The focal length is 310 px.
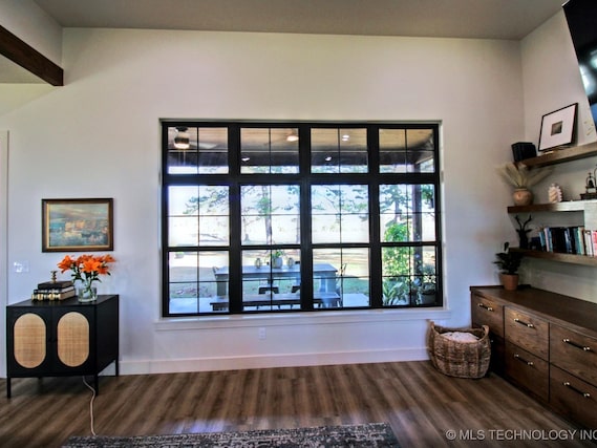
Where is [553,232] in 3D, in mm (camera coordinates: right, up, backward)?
(2461, -81, -2991)

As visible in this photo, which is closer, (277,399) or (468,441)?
(468,441)

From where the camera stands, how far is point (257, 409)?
2506 millimetres

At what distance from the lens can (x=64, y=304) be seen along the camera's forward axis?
277cm

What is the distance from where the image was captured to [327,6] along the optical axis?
2944 millimetres

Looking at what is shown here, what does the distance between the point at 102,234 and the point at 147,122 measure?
1248mm

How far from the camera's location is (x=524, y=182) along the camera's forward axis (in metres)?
3.35

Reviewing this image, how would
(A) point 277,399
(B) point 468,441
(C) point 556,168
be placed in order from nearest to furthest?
1. (B) point 468,441
2. (A) point 277,399
3. (C) point 556,168

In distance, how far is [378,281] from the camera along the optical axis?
3.50 metres

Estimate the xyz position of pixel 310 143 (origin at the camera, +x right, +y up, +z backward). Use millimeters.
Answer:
(129, 902, -3472)

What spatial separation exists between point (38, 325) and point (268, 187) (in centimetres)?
244

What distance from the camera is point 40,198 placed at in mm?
3178

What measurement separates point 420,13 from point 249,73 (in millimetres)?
1808

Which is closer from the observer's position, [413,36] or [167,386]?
[167,386]

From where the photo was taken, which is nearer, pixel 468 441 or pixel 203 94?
pixel 468 441

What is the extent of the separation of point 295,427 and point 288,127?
282 centimetres

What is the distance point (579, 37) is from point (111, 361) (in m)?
4.49

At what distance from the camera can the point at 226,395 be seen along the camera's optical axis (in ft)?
8.99

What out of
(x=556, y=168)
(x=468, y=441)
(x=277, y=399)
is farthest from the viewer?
(x=556, y=168)

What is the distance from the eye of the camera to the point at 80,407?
8.46 feet

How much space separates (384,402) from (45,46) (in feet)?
14.8

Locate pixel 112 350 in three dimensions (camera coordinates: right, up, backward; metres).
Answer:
(-1.80, -1.23, -3.04)

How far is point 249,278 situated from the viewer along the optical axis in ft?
11.2
